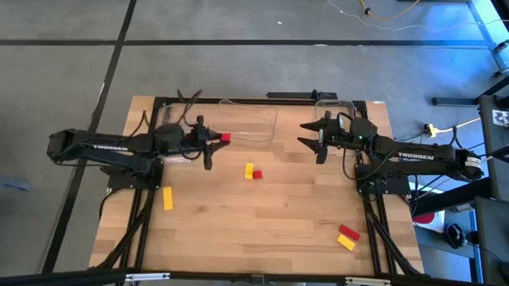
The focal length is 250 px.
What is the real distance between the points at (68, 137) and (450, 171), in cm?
112.2
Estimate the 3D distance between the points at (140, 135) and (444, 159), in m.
0.886
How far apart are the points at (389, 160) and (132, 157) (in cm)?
91.7
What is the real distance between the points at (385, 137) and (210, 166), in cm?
55.8
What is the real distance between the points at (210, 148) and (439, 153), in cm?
67.5
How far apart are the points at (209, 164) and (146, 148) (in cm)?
19.3
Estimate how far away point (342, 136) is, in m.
0.817
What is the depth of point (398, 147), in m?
0.775
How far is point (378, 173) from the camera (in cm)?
90.3
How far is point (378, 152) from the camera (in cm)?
78.5
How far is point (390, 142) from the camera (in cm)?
78.8
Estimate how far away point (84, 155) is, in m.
0.776
